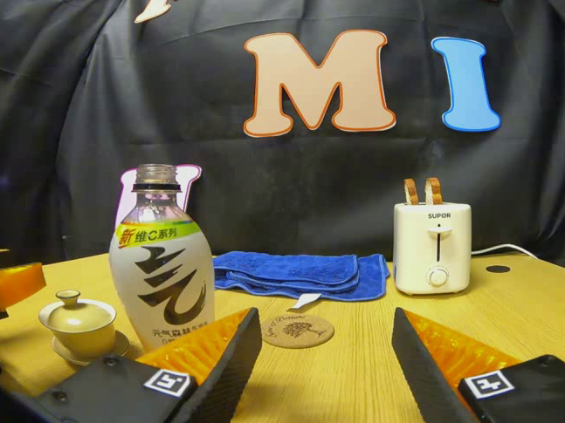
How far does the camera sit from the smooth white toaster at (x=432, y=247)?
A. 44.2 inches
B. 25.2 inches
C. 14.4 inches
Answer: C
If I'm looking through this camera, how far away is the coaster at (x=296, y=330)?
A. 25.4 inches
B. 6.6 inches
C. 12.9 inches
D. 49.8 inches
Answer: C
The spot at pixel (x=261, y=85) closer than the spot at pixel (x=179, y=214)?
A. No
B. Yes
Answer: A
